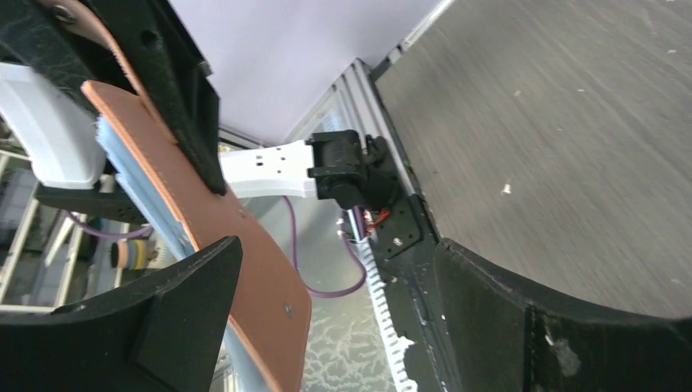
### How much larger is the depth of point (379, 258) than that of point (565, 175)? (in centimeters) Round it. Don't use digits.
Fifteen centimetres.

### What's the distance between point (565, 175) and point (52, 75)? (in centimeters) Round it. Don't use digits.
Forty-two centimetres.

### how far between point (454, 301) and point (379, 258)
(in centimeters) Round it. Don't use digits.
Forty centimetres.

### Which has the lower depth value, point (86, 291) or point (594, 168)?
Point (594, 168).

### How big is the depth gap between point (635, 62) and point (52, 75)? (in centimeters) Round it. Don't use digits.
Nineteen centimetres.

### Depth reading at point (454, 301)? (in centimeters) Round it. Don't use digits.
Twelve centimetres.

